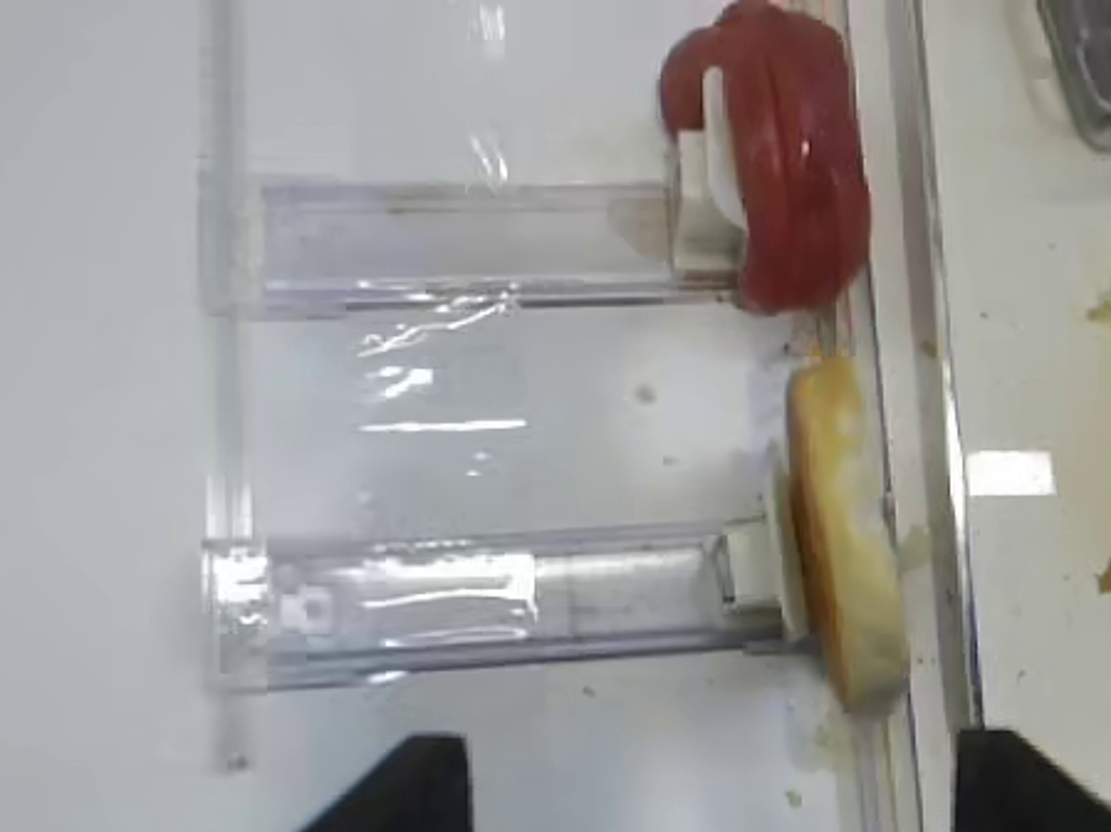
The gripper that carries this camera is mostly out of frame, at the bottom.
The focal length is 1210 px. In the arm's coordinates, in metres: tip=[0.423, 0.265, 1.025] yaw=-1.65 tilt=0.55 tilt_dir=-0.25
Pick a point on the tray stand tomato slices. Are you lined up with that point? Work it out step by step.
Tray stand tomato slices: at (775, 149)
Going straight down, the gripper lands at: (622, 771)
Error right in the picture ≈ 0.035 m
Error up in the picture ≈ 0.152 m
Picture right, in the arm's axes = (cos(yaw), sin(yaw)) = (cos(-1.65), sin(-1.65)) = (-0.079, -0.997)
Picture up, in the arm's axes = (-sin(yaw), cos(yaw)) = (0.997, -0.079)
Move = error right * picture right + error up * picture up = 0.035 * (-0.079, -0.997) + 0.152 * (0.997, -0.079) = (0.149, -0.047) m
Goal = tip + move = (0.423, 0.265) + (0.149, -0.047) = (0.572, 0.218) m
Distance to move = sqrt(0.149^2 + (-0.047)^2) = 0.156 m
Lined up (within 0.02 m)? 0.156 >= 0.02, so no
